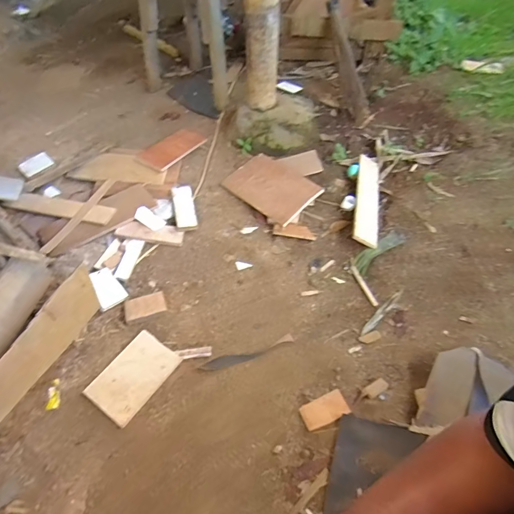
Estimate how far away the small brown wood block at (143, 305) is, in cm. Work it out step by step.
Opposite edges: (124, 312), (165, 300)
Physical size ≈ 10.7 cm
Size in the image = √((165 - 124)² + (312 - 300)²) = 43 px
Focal length ≈ 370 px
Distance = focal length · physical size / size in the image = 370 · 10.7 / 43 = 92.1 cm
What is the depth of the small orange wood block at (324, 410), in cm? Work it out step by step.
Opposite edges: (303, 421), (345, 400)
Physical size ≈ 9.5 cm
Size in the image = √((345 - 303)² + (421 - 400)²) = 47 px
Distance = focal length · physical size / size in the image = 370 · 9.5 / 47 = 74.8 cm
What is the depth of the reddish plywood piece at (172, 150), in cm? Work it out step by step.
Opposite edges: (147, 165), (200, 134)
Physical size ≈ 20.7 cm
Size in the image = √((200 - 147)² + (165 - 134)²) = 61 px
Distance = focal length · physical size / size in the image = 370 · 20.7 / 61 = 125.6 cm
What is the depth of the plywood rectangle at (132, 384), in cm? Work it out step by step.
Opposite edges: (163, 344), (101, 411)
Physical size ≈ 20.0 cm
Size in the image = √((163 - 101)² + (411 - 344)²) = 91 px
Distance = focal length · physical size / size in the image = 370 · 20.0 / 91 = 81.3 cm
